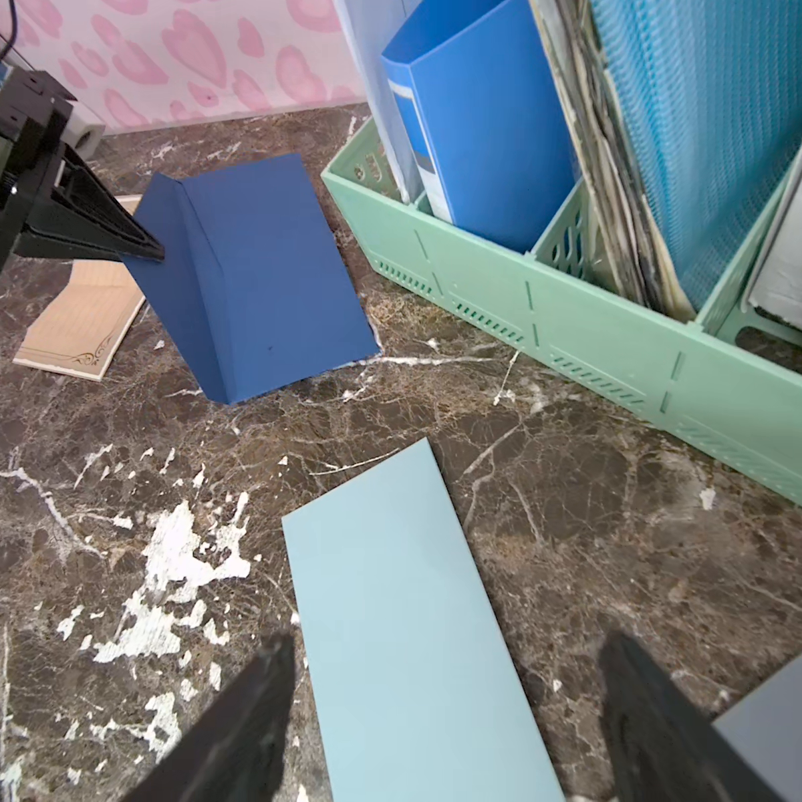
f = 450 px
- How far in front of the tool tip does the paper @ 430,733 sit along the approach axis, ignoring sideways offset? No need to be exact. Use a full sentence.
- In the gripper's forward direction, the gap from the tips to the paper @ 430,733 measures 0.07 meters.
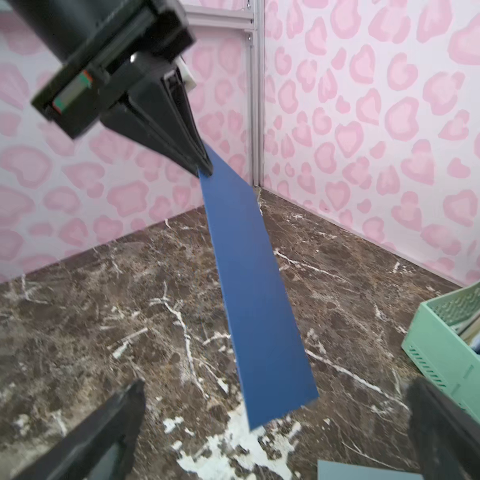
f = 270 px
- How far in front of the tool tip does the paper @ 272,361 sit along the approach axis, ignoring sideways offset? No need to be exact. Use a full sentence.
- In the gripper's forward direction, the gap from the tips to the paper @ 272,361 measures 0.06 meters.
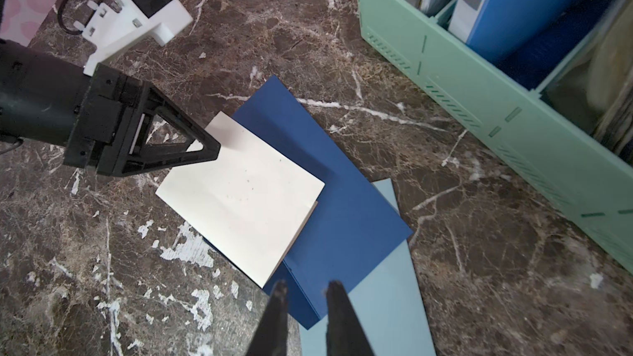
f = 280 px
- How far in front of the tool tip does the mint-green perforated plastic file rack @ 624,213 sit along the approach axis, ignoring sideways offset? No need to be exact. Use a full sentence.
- In the gripper's forward direction, the gap from the tips to the mint-green perforated plastic file rack @ 624,213 measures 0.07 meters.
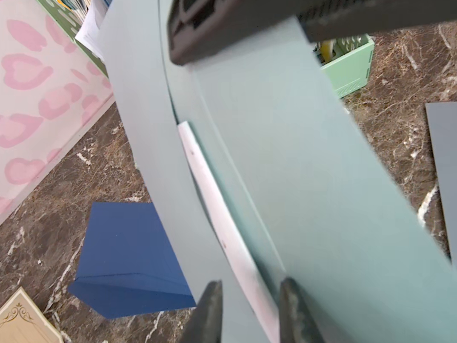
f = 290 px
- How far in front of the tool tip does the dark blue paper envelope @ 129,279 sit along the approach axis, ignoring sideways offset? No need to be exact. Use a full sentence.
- In the gripper's forward direction, the gap from the tips to the dark blue paper envelope @ 129,279 measures 0.21 meters.
